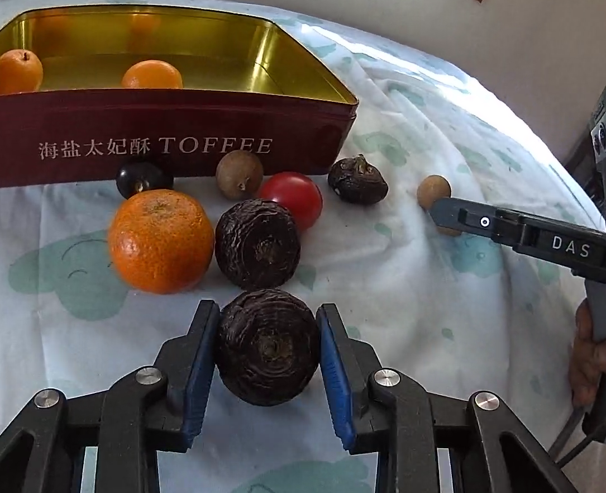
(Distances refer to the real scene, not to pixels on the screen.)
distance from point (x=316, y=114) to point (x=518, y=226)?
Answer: 12.3 centimeters
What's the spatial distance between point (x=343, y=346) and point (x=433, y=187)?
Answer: 16.3 centimeters
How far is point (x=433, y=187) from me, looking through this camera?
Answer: 22.3 centimeters
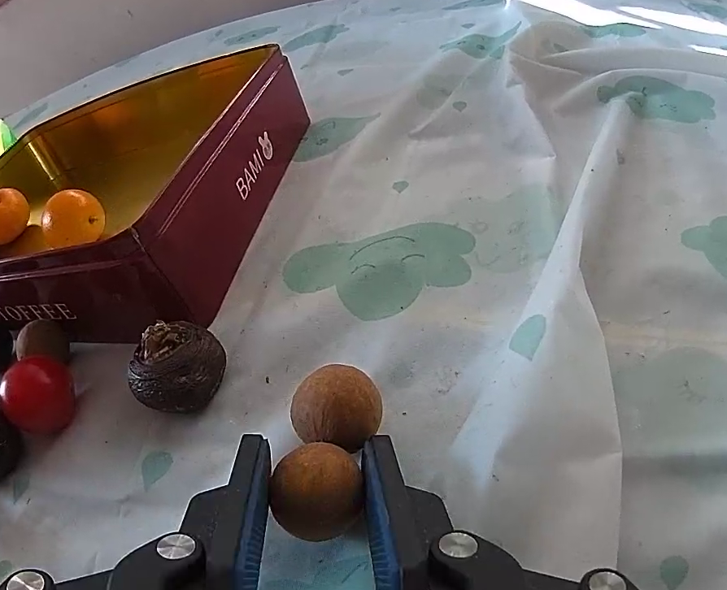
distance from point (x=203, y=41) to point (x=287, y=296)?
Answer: 49.5 centimeters
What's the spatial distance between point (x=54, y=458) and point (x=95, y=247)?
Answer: 8.0 centimeters
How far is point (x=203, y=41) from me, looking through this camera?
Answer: 53.0 centimeters
